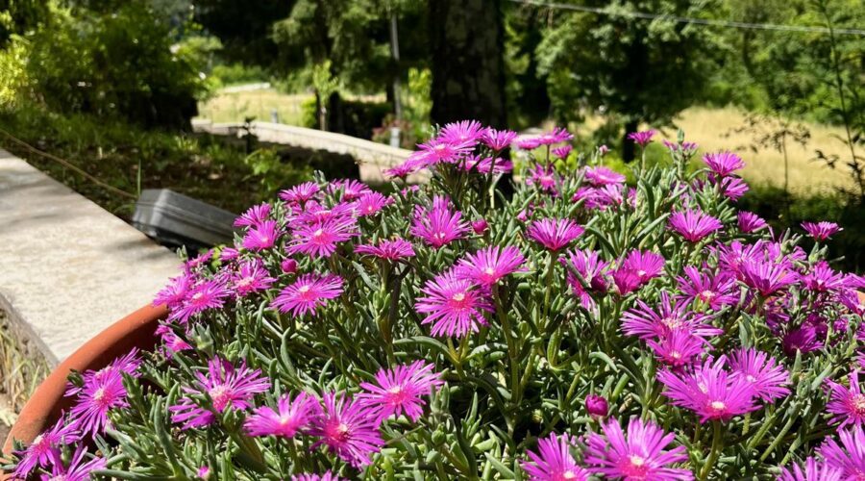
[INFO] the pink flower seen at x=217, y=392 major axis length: 0.048 meters
